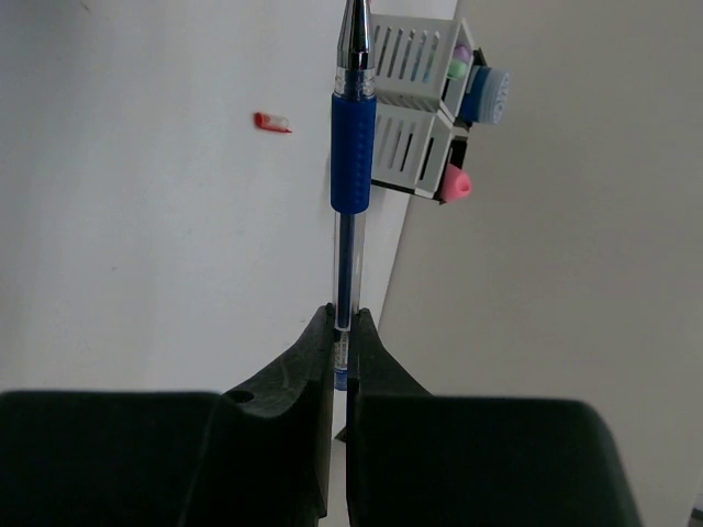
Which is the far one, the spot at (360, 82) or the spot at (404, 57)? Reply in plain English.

Comparing how far the spot at (360, 82) and the spot at (404, 57) are from the camera, the farther is the spot at (404, 57).

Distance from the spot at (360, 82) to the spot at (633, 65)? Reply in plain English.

The spot at (633, 65) and the spot at (360, 82) sit about 67.8 centimetres from each other.

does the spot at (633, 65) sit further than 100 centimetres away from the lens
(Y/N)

N

